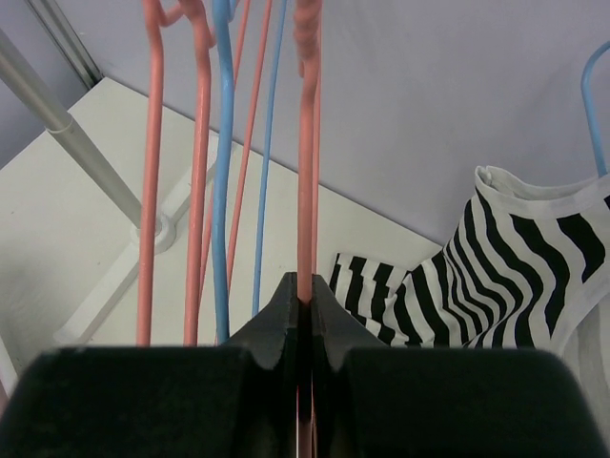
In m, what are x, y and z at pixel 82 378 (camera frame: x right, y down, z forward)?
(-0.020, 0.013, 0.032)

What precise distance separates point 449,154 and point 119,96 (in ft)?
1.890

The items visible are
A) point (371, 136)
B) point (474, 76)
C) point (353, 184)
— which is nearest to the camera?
point (474, 76)

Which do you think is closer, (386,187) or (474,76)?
(474,76)

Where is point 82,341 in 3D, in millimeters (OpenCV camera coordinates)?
(-292, 139, 476)

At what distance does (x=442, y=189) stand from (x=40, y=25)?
65.7 centimetres

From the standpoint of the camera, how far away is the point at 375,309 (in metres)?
0.490

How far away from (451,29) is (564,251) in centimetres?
18.7

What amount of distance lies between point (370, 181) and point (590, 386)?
34.7cm

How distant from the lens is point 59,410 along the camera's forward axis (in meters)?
0.030

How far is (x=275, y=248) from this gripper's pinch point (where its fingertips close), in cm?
40.0

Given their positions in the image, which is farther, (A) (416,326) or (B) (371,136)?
(A) (416,326)

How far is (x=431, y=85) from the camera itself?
0.341 metres

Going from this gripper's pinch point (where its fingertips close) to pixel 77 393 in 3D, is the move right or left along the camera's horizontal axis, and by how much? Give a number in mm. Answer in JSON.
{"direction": "left", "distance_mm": 18}

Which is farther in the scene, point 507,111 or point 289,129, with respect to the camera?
point 289,129

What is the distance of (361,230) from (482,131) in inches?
9.65

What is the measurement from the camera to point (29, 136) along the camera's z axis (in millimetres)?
643

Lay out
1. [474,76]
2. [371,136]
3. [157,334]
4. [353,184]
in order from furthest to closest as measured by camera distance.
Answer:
[353,184] → [157,334] → [371,136] → [474,76]

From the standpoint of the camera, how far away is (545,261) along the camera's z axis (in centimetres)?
26.9

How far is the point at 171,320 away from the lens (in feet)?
1.638

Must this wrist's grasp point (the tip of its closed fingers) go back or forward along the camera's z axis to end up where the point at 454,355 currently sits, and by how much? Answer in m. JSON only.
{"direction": "back", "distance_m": 0.116}

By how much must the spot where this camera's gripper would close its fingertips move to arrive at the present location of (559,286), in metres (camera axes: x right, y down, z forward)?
(0.174, 0.017, 0.104)

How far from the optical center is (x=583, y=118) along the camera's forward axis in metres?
0.292

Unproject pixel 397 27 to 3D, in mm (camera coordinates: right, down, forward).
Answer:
(75, -173, 311)

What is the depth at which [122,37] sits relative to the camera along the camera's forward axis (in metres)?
0.550

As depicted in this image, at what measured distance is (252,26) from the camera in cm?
39.6

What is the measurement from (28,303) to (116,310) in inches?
4.81
